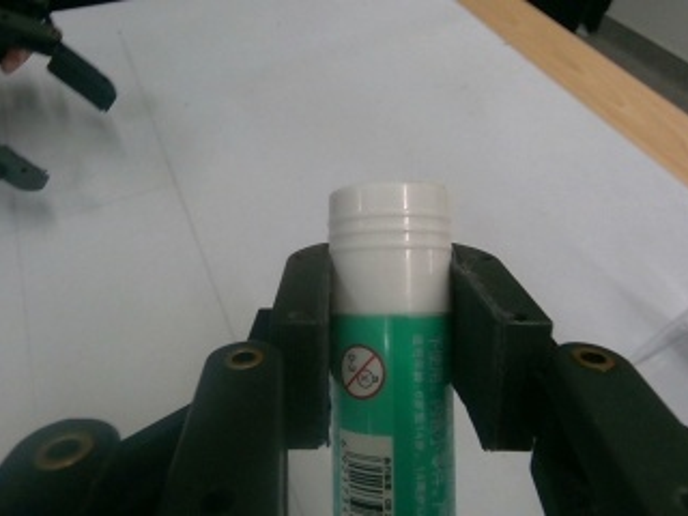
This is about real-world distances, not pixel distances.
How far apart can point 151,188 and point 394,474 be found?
25.5cm

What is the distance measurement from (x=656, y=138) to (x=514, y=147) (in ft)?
0.448

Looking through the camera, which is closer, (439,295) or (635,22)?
(439,295)

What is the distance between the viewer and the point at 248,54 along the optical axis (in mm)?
377

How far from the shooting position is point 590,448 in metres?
0.055

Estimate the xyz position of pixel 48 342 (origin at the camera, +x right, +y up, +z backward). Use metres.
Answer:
(-0.143, -0.041, -0.226)

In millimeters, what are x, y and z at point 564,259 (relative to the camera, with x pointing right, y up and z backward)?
(126, -1, -266)

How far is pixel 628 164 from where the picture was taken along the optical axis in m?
0.316

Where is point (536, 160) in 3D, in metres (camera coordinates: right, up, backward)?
(0.131, 0.067, -0.315)

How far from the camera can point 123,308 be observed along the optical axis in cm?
23.9

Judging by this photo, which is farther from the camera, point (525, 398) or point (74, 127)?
point (74, 127)

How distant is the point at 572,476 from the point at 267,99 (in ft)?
1.077

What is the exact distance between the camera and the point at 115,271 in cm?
25.2

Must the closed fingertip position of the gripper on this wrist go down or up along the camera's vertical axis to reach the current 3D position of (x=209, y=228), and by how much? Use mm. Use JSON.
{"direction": "up", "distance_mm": 23}

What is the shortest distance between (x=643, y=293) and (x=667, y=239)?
0.158ft

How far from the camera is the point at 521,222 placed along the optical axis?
0.924 ft

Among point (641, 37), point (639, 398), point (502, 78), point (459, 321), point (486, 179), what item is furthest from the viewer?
point (641, 37)

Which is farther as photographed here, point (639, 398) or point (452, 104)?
point (452, 104)

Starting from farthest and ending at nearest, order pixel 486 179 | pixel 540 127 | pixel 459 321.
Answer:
pixel 540 127 → pixel 486 179 → pixel 459 321

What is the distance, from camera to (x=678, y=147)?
35.8 cm

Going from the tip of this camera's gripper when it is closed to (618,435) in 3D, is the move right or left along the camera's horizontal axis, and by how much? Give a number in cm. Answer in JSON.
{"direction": "right", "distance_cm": 2.2}

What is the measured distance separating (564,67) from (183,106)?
13.11 inches

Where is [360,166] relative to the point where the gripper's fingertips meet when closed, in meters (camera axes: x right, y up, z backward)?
(0.001, 0.066, -0.194)

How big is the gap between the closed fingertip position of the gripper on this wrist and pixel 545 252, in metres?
0.189

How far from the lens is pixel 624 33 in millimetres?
1601

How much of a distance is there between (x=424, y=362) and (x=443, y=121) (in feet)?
0.929

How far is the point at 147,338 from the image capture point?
0.229 m
